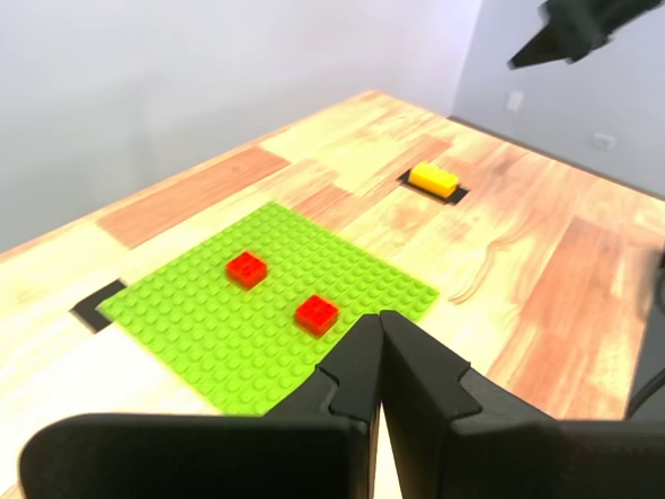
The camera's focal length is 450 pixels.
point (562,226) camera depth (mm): 622
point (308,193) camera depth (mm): 626
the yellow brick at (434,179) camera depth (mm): 651
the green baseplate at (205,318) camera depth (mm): 438
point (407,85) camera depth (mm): 2163
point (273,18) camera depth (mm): 1318
